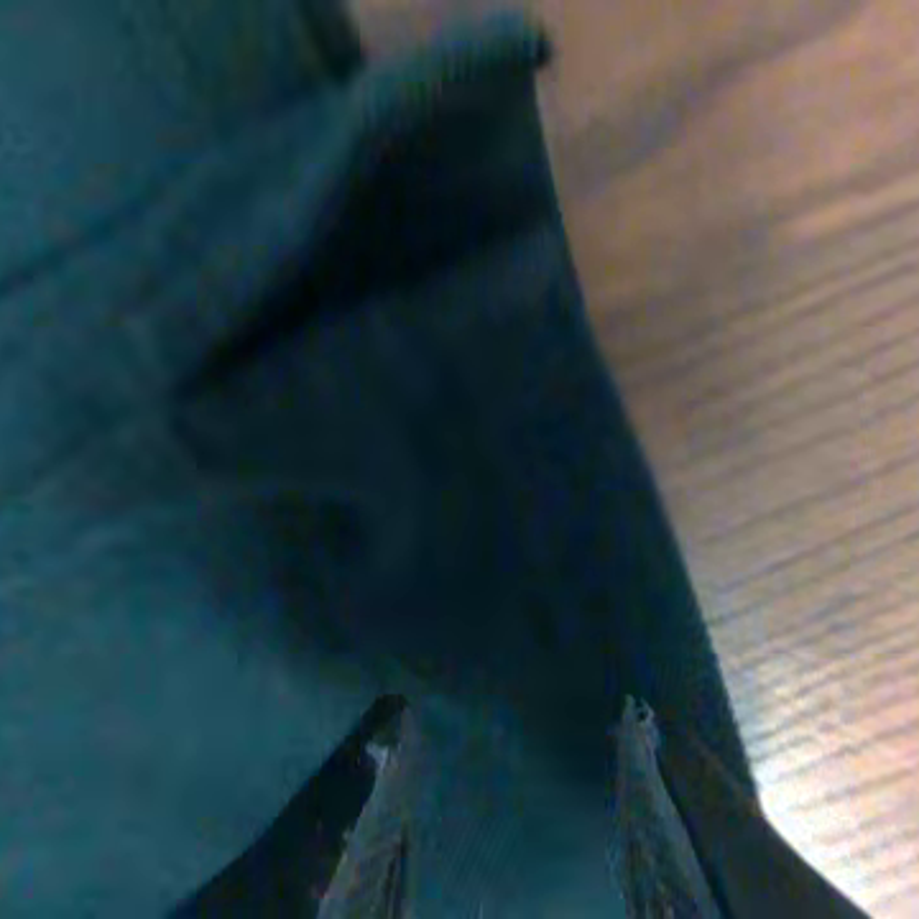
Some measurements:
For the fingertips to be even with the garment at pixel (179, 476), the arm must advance 2.0 centimeters.
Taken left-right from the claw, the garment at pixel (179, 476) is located 4.1 centimeters to the left.
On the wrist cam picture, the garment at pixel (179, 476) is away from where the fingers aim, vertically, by 2.6 centimeters up.
